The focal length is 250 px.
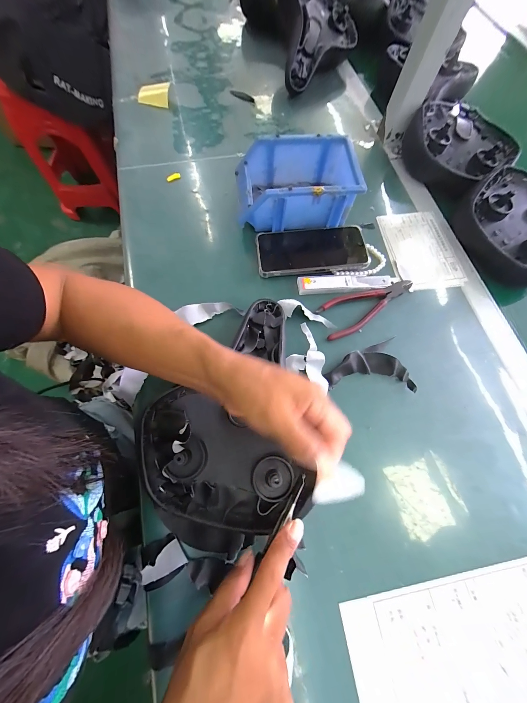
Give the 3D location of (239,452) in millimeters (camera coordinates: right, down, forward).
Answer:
(-25, 105, 262)

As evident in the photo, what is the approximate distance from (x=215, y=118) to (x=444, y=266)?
0.53 metres

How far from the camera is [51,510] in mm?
149

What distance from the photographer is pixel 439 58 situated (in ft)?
1.29

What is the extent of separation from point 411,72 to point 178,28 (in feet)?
2.32

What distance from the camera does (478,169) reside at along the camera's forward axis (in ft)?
1.50

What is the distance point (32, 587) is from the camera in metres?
0.14

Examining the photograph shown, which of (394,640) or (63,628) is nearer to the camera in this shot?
(63,628)

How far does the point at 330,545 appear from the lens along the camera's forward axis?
276mm

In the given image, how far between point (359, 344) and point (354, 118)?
1.608 ft

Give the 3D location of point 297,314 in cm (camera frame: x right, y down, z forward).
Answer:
(4.7, -5.2, 35.7)

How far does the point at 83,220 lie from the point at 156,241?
4.783 ft

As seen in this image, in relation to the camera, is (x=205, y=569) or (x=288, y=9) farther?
(x=288, y=9)

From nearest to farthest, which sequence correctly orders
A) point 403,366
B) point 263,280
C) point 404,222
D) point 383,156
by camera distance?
1. point 403,366
2. point 263,280
3. point 404,222
4. point 383,156

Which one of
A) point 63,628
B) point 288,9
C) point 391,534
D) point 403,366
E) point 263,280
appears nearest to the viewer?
point 63,628

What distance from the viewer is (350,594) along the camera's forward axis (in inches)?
10.29

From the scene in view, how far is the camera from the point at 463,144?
0.48 metres

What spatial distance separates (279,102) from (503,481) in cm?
82.8

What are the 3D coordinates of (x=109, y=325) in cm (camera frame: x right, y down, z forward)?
(-14.0, -2.3, 23.1)

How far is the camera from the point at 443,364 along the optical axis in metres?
0.35

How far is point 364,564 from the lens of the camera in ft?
0.88

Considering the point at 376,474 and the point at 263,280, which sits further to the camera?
the point at 263,280

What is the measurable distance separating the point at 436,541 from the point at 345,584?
0.11 m
